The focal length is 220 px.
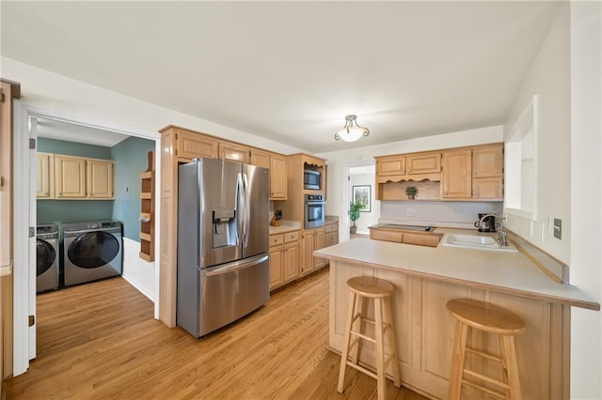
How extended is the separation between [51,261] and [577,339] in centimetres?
544

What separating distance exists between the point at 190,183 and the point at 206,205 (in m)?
0.30

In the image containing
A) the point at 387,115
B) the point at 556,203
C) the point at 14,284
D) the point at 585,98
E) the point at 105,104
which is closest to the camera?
the point at 585,98

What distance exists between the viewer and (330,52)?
1606mm

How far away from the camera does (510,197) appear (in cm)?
271

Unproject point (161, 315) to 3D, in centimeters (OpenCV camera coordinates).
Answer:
(-159, 131, 253)

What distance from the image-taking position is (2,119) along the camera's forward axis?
1446 mm

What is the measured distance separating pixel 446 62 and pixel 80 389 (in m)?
3.67

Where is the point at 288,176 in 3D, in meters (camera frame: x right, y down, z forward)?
(-0.23, -0.41, 3.93)

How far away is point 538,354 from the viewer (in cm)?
123

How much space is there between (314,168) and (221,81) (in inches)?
100

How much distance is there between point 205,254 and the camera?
2178mm

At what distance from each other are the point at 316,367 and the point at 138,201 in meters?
3.40

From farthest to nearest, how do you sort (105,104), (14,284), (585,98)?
(105,104), (14,284), (585,98)

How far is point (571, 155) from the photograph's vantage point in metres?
1.15

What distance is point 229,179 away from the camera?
238cm

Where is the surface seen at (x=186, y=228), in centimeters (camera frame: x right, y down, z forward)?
(-118, 30, 229)

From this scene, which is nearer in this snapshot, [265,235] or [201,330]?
[201,330]

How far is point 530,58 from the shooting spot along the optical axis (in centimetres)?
167

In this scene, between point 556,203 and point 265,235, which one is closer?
point 556,203

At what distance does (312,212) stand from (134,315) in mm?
2822

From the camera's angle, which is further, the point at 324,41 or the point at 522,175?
the point at 522,175

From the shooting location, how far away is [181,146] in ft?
7.80
